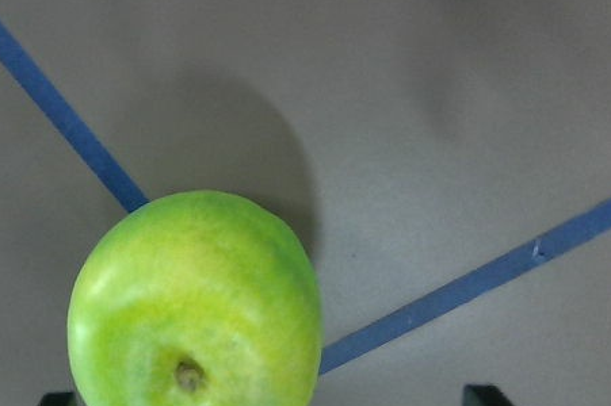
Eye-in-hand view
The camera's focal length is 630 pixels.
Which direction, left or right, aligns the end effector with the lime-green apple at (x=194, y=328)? left
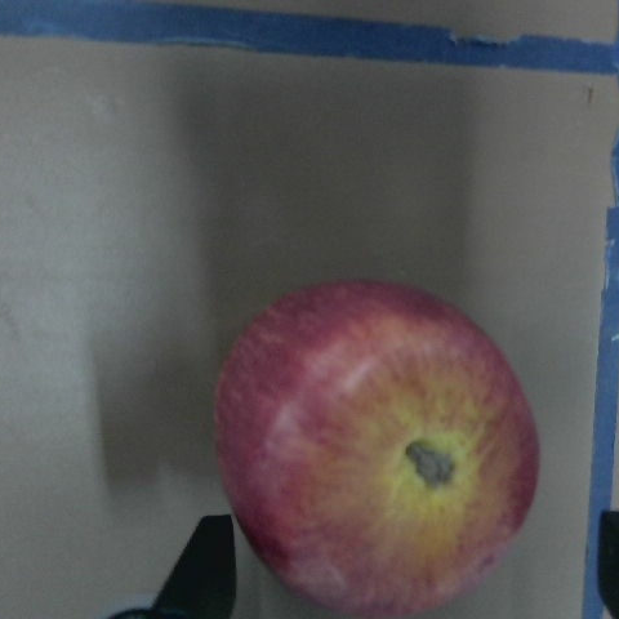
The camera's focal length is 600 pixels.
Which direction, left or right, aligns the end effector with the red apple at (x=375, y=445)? left
